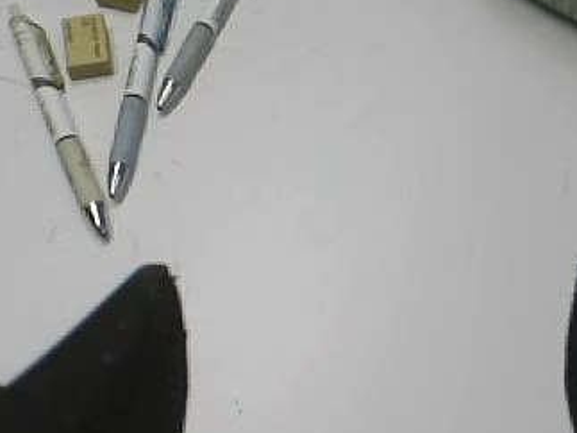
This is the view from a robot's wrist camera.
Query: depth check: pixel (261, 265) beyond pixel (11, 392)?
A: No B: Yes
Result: B
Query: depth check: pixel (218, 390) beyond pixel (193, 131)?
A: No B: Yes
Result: A
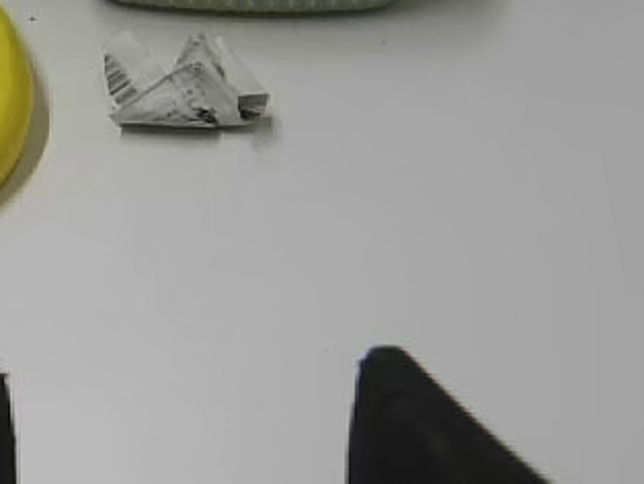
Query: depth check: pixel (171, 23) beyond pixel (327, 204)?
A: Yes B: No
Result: A
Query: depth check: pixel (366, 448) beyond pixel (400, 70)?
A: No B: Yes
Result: A
